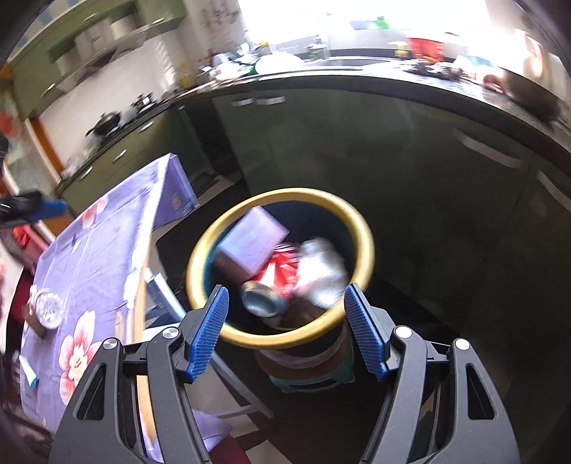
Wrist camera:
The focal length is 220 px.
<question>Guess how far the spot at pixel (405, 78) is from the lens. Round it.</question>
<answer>About 11 inches from the camera.</answer>
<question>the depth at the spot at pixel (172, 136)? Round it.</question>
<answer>63 inches, roughly.</answer>
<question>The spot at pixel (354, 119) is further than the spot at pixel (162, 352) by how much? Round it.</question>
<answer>15 inches farther.</answer>
